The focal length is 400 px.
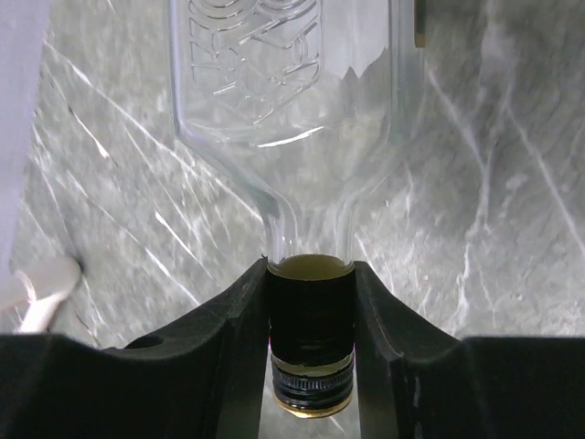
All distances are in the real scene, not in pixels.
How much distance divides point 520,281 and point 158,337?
0.161 meters

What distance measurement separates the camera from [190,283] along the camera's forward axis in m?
0.320

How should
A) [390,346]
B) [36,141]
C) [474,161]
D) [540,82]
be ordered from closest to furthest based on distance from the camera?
[390,346], [540,82], [474,161], [36,141]

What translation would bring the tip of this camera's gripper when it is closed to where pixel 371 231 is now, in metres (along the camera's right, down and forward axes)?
(0.035, -0.011, 0.062)

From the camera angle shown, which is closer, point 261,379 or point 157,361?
point 157,361

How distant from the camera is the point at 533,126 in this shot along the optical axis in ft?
0.498

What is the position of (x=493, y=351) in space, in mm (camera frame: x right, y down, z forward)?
(17, 11, 31)

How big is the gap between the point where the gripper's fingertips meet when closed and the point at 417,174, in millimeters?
75

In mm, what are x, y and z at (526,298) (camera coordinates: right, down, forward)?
(109, 37, 174)

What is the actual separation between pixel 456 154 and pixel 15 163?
0.417 metres

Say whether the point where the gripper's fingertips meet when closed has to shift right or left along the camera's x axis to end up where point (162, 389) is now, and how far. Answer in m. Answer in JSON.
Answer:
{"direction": "left", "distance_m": 0.025}

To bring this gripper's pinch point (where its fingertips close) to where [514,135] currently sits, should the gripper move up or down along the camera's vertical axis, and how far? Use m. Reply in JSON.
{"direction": "up", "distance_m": 0.053}

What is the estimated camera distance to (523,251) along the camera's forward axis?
0.168m

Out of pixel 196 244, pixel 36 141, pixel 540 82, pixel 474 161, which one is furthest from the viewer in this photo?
pixel 36 141

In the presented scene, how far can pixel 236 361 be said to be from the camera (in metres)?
0.089

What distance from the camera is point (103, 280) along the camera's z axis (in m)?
0.399

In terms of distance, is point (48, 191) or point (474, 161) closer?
point (474, 161)

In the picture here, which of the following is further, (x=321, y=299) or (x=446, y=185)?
(x=446, y=185)

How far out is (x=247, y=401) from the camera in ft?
0.333

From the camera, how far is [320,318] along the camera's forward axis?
0.406 ft

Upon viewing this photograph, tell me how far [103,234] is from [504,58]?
34.5 cm

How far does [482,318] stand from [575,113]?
0.103 metres

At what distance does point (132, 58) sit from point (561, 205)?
272 millimetres

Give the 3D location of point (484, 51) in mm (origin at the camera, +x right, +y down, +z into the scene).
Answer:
(78, -68, 154)

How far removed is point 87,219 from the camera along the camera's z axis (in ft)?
1.248

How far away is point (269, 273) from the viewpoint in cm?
13.0

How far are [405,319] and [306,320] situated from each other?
44 mm
